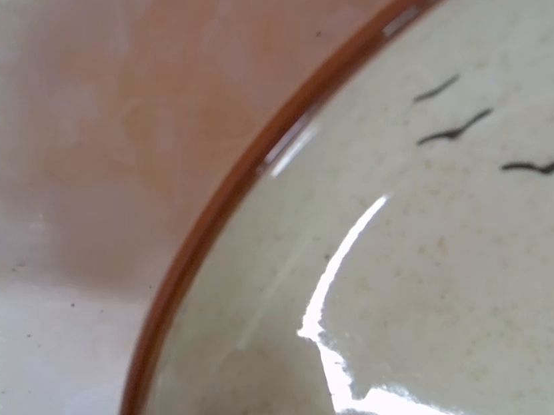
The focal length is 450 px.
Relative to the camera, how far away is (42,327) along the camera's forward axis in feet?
0.367

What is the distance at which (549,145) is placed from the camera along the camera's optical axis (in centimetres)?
8.2

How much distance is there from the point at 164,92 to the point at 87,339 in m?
0.067

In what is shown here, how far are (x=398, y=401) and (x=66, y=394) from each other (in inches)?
3.61

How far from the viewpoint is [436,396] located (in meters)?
0.108

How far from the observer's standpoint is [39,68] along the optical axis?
0.283 feet

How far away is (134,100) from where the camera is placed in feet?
0.312

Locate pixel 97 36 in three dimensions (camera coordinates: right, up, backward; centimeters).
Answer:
(-3.6, 3.2, -8.7)

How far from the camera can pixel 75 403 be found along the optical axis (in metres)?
0.126

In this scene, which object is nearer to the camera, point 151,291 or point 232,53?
point 232,53

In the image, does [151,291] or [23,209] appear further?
[151,291]

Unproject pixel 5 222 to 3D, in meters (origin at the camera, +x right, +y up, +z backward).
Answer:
(-0.063, -0.003, -0.097)

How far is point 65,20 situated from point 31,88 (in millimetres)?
15

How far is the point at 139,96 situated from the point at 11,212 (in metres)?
0.039

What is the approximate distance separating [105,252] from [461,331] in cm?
8.5

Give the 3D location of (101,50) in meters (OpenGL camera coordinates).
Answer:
(-0.036, 0.030, -0.089)

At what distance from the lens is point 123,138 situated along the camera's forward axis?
98 mm

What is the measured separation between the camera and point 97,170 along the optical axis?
99 millimetres

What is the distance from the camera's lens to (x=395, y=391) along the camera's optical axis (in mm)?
106

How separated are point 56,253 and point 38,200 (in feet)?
0.045
